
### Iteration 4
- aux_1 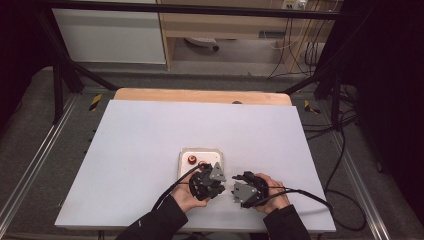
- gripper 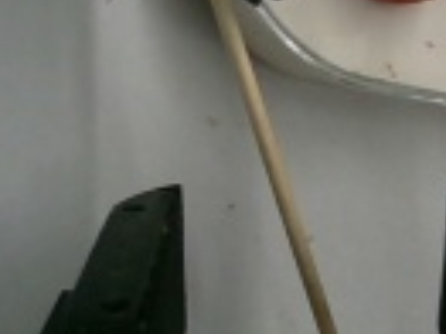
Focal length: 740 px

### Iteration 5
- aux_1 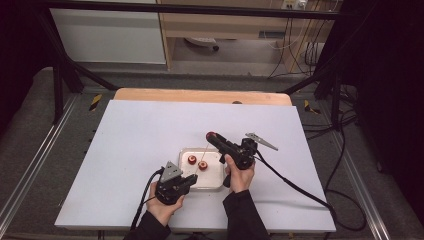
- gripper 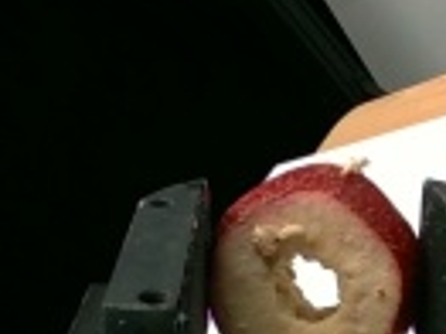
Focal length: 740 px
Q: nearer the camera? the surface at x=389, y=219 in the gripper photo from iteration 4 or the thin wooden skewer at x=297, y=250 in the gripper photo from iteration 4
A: the thin wooden skewer at x=297, y=250 in the gripper photo from iteration 4
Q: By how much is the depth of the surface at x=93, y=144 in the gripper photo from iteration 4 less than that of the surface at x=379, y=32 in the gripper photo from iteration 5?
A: 1727 mm
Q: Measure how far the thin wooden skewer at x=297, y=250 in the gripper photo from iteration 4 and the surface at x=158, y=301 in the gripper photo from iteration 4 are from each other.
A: roughly 57 mm
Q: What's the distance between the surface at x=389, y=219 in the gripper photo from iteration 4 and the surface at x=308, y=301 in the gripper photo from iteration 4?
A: roughly 33 mm
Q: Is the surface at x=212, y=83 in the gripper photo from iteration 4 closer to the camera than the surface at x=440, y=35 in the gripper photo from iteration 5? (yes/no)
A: yes
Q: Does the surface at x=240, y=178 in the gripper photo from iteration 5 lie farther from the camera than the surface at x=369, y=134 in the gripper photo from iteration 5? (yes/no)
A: yes
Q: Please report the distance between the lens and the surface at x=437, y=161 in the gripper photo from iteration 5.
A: roughly 444 mm
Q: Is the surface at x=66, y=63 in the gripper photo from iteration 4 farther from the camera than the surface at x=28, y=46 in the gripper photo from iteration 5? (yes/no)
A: no
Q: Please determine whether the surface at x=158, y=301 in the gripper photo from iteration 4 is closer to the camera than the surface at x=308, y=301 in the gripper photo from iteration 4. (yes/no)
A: yes
